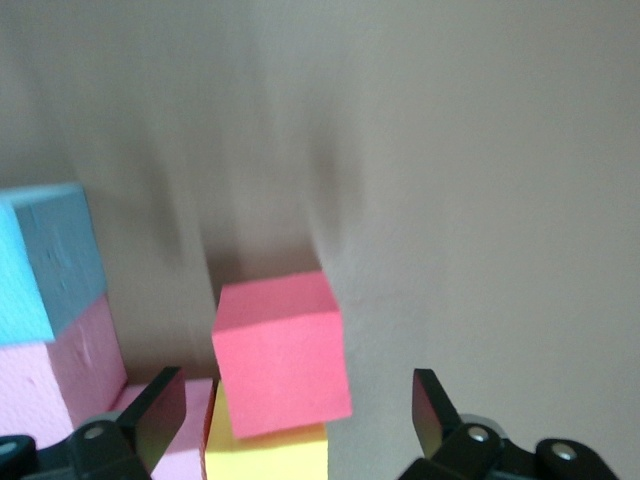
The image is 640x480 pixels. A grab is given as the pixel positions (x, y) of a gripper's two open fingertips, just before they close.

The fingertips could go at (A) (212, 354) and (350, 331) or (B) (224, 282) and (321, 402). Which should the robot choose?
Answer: A

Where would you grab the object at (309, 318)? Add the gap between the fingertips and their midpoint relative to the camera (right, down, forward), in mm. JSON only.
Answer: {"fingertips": [[206, 355], [355, 331]], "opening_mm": 77, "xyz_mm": [-21, 51, 201]}

